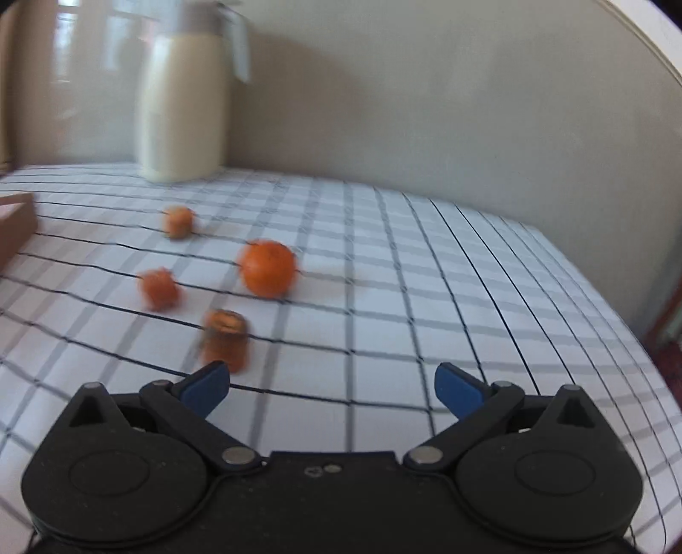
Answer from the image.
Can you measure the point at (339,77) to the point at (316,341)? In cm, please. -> 42.3 cm.
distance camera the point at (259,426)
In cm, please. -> 14.6 cm.
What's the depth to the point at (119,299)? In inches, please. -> 7.7 in.
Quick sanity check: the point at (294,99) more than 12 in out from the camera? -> Yes.
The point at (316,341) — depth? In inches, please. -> 8.0 in.
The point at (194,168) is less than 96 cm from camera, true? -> Yes.
